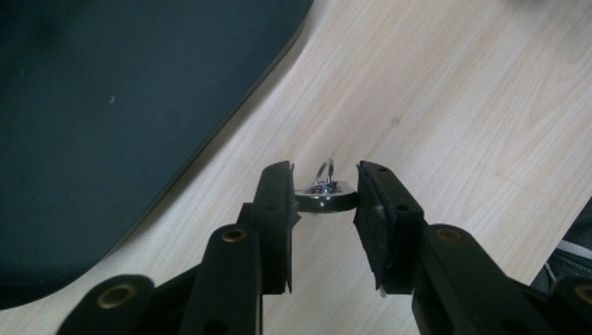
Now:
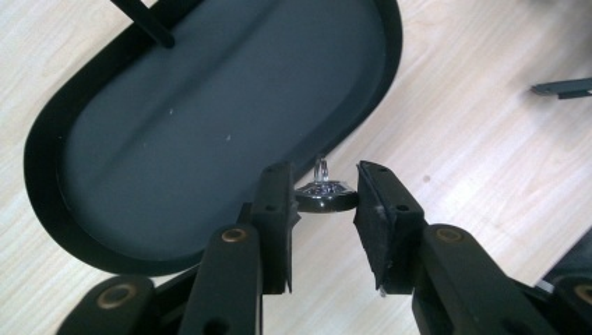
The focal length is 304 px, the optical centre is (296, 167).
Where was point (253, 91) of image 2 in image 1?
[137, 31]
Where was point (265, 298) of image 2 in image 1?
hidden
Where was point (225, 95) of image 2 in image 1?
[98, 41]
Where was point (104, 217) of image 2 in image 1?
out of view
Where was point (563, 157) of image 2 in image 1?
[569, 71]
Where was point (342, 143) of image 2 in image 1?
[273, 87]
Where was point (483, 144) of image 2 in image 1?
[463, 67]
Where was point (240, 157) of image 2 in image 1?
[133, 124]
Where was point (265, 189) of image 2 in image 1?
on the gripper
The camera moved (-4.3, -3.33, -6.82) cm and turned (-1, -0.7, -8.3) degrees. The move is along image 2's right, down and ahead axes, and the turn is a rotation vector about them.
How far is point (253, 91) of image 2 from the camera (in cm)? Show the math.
Match in image 1: (137, 31)
Lens distortion: small
With the camera's turn undone = (137, 31) rotated by (1, 0.7, 8.3) degrees = (162, 4)
Disparity in x = 162 - 253 = -91 px
Pixels from centre = 162 - 296 = -134 px
Depth = (focal length * move right - pixels from centre * move ahead) / disparity = (304 * (-4.3) - (-134) * (-6.82)) / (-91) = (-1307.2 - 913.88) / (-91) = -2221.08 / (-91) = 24.4 cm
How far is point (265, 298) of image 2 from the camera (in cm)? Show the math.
Match in image 1: hidden, so can't triangulate
Depth ≈ 25.8 cm
